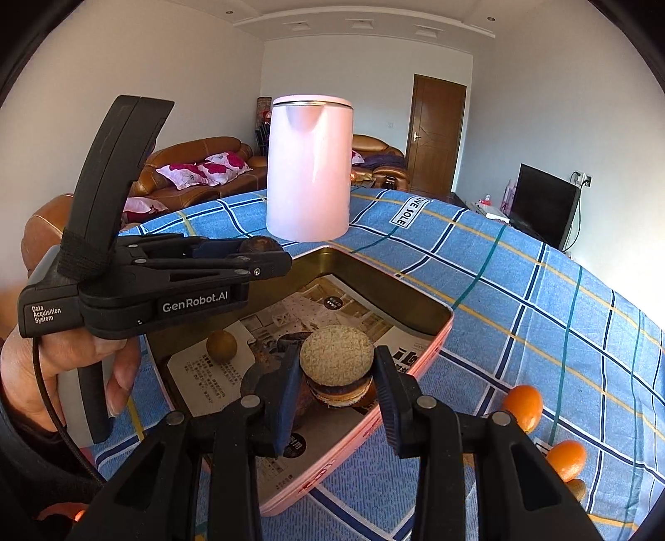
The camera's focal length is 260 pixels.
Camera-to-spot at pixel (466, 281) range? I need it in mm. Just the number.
309
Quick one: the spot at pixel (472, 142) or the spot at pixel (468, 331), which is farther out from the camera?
spot at pixel (472, 142)
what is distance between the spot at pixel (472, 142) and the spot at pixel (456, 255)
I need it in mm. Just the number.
3872
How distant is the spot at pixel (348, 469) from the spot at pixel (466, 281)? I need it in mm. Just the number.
274
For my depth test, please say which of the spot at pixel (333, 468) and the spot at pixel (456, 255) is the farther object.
spot at pixel (456, 255)
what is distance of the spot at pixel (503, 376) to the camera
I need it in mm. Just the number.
183
